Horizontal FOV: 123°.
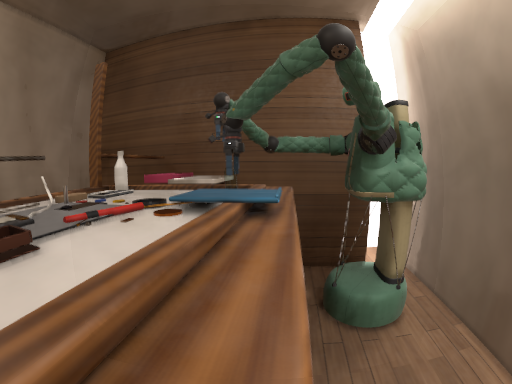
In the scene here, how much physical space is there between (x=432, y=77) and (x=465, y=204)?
0.925 m

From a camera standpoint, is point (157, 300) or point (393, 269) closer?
point (157, 300)

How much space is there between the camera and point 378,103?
73.0 cm

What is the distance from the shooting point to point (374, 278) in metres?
1.225

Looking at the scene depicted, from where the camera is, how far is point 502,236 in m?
0.695

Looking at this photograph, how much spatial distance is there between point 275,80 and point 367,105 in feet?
1.096

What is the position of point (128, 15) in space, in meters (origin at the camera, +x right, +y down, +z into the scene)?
(-1.115, -1.543, 1.477)

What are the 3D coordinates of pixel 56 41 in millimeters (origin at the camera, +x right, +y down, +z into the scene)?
(-1827, -1378, 1327)

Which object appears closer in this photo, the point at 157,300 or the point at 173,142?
the point at 157,300

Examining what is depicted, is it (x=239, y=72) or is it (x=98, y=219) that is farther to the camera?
(x=239, y=72)

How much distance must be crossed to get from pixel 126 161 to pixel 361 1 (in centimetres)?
259.4

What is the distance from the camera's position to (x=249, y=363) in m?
0.116

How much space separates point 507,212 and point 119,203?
1.612 metres

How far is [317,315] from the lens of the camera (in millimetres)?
1252

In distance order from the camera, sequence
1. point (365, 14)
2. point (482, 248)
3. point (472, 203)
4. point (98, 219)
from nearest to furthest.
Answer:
point (98, 219)
point (482, 248)
point (472, 203)
point (365, 14)

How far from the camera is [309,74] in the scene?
1808 mm

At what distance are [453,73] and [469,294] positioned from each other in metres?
1.327

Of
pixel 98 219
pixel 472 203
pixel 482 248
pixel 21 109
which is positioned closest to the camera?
pixel 98 219

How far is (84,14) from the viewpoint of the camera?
1.259 m

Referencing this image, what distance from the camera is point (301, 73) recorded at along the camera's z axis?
651mm

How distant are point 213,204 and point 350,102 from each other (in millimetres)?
980

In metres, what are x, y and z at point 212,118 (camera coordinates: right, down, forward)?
(-0.373, -0.630, 1.962)

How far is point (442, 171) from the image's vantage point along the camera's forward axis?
127.8 centimetres
